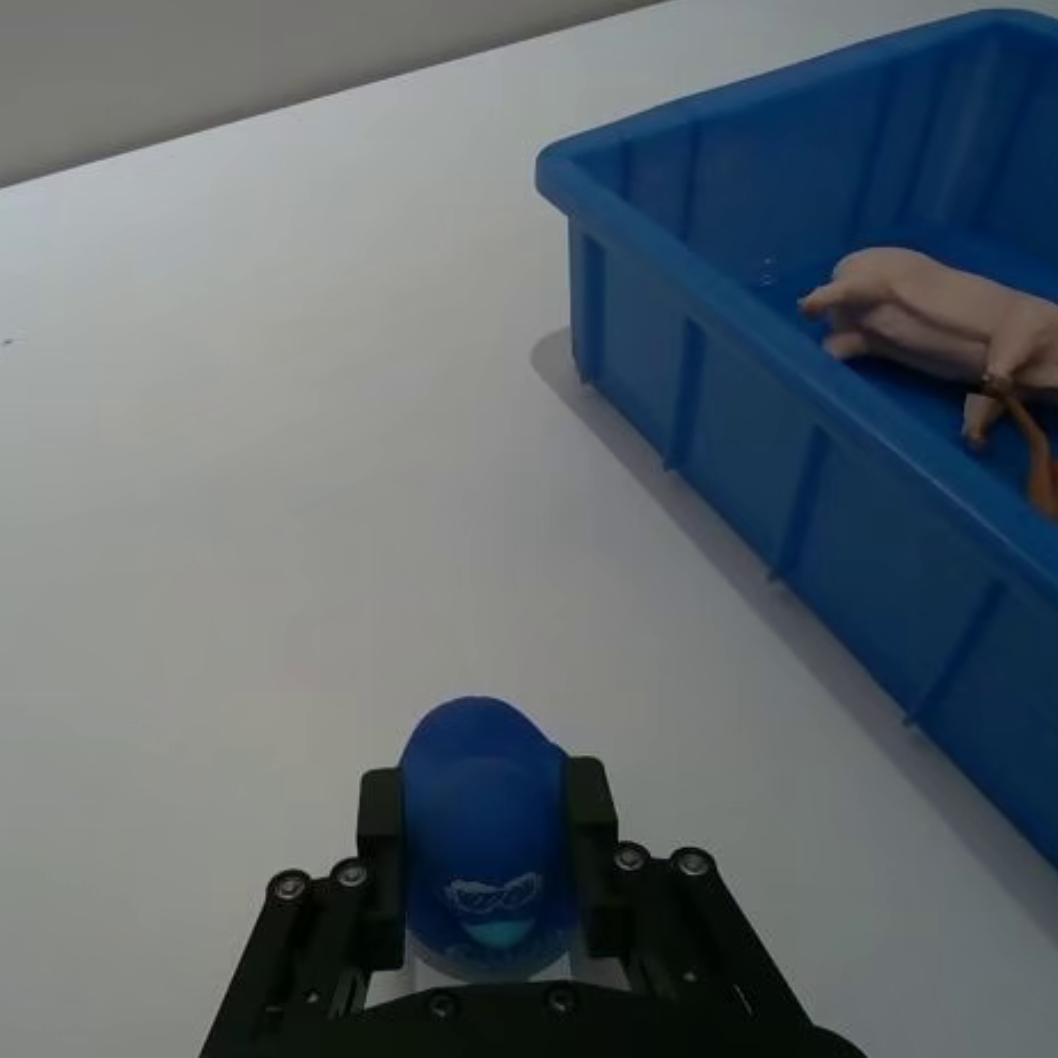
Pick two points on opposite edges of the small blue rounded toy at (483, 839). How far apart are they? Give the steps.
Physical size ~ 2.9 cm
Endpoints: (405, 843), (572, 835)
Apparent size = sqrt((572 - 405)**2 + (843 - 835)**2) = 167 px
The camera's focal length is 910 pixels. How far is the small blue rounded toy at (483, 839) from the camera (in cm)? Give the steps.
Depth = focal length * physical size / apparent size = 910 * 2.9 / 167 = 15.8 cm
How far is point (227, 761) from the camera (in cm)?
20.3
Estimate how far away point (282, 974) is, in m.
0.131
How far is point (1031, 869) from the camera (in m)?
0.179
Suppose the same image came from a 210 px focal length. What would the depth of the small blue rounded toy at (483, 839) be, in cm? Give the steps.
Depth = focal length * physical size / apparent size = 210 * 2.9 / 167 = 3.6 cm
